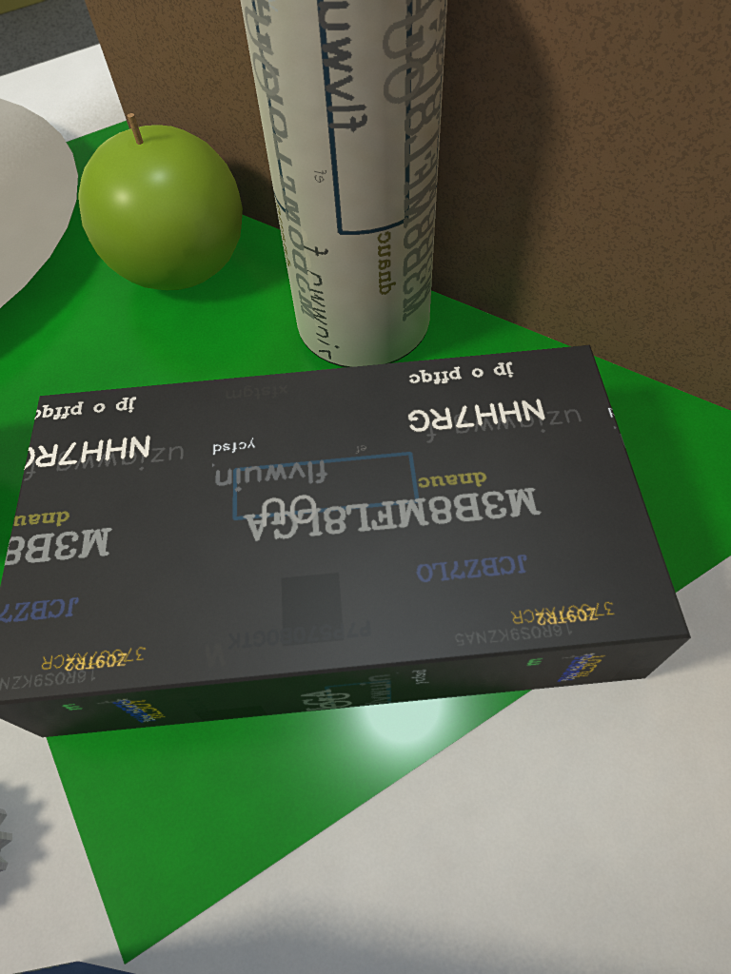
**Question:** Determine whether point (68, 801) is located at a distance greater than 17 inches from the camera.
1) Yes 2) No
**Answer:** 2)

**Question:** How far into the scene is the box at pixel (327, 545), counting from the camera?
1) 14.9 inches 2) 7.2 inches 3) 3.5 inches 4) 30.8 inches
**Answer:** 2)

**Question:** In this picture, how far from the camera is point (279, 599)?
1) 4.0 inches 2) 6.9 inches 3) 2.3 inches 4) 1.4 inches
**Answer:** 2)

**Question:** Depth estimate for point (384, 697), please.
1) 67.8 inches 2) 15.7 inches 3) 7.6 inches 4) 32.6 inches
**Answer:** 3)

**Question:** Tell me the distance from the camera to point (489, 2).
1) 1.4 inches 2) 2.4 inches 3) 7.4 inches 4) 4.2 inches
**Answer:** 3)

**Question:** What's the distance to point (623, 934) from the camera position?
1) 2.5 inches 2) 4.1 inches 3) 10.7 inches 4) 6.6 inches
**Answer:** 4)

**Question:** Tell me if point (163, 719) is farther away than point (5, 96).
1) No 2) Yes
**Answer:** 1)

**Question:** Now find how far the box at pixel (327, 545) is from point (489, 2).
1) 6.1 inches 2) 3.1 inches 3) 4.3 inches
**Answer:** 1)

